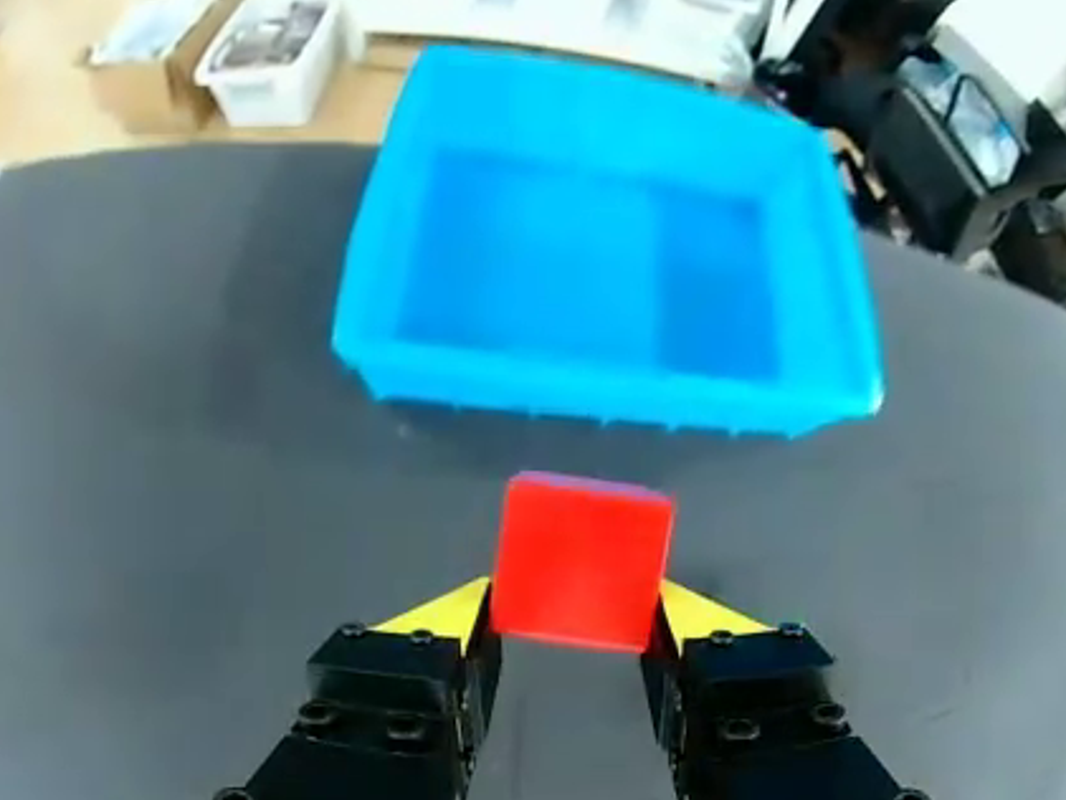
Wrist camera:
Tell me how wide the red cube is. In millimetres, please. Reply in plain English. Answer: Edge to edge, the red cube spans 32 millimeters.
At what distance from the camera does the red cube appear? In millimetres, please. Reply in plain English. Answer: The red cube appears at a camera distance of 99 millimeters.
